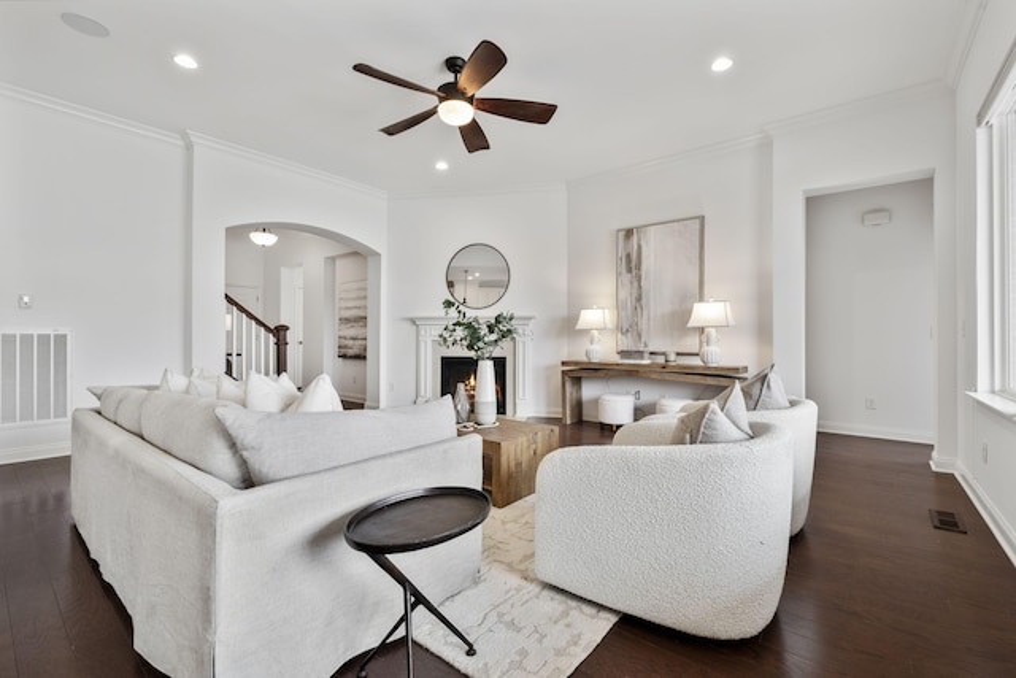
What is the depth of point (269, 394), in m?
1.76
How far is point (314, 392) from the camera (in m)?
1.66
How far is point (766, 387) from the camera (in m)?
2.32
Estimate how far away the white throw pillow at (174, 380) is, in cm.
221.7
